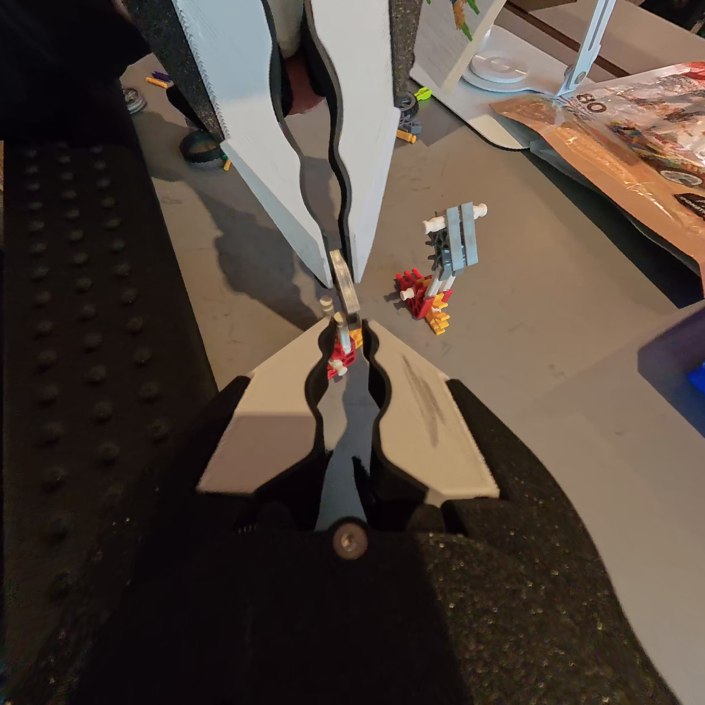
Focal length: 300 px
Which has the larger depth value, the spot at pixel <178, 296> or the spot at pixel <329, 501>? the spot at pixel <178, 296>
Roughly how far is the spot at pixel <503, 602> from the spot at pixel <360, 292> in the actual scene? 0.181 m
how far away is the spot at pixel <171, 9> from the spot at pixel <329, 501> 0.191 m
